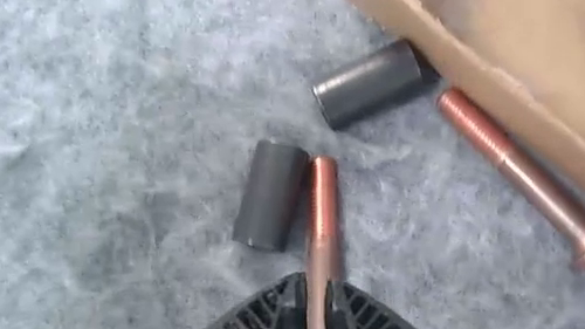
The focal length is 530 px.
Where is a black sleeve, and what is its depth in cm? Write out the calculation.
Pixel: (270, 194)
Edge pixels: (259, 250), (287, 145)
Apparent size = sqrt((287 - 259)^2 + (250 - 145)^2) = 109 px
Physical size: about 3.7 cm
Depth = focal length * physical size / apparent size = 530 * 3.7 / 109 = 18.0 cm
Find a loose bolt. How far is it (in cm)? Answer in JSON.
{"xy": [532, 185], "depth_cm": 16.6}
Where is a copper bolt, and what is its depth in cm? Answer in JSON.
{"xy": [322, 219], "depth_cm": 17.8}
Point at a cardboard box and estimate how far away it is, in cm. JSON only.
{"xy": [500, 77], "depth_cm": 15.0}
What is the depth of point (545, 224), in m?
0.171
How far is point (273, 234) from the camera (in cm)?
17.6
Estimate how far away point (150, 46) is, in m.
0.206
